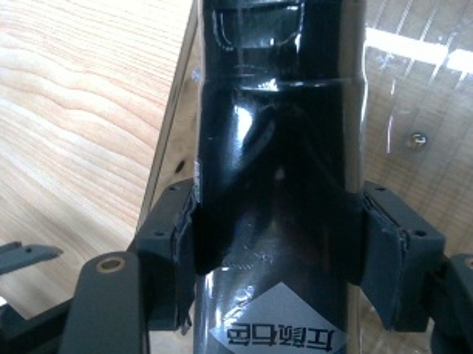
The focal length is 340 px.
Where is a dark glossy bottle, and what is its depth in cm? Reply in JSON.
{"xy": [283, 93], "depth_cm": 7.2}
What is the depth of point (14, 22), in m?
0.252
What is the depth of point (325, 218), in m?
0.078
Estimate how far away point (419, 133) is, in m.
0.148
